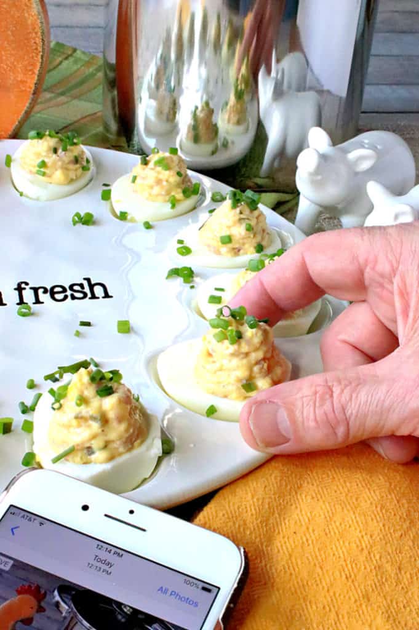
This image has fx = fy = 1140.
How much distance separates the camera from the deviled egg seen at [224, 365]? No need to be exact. ~0.40 meters
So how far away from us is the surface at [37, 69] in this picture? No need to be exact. ~0.56 meters
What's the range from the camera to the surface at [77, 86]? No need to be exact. ~0.66 meters
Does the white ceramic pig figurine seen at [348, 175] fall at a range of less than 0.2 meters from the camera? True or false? false
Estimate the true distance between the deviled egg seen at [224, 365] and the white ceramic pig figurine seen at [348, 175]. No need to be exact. ~0.12 meters
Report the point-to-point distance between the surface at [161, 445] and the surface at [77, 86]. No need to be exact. ~0.33 meters
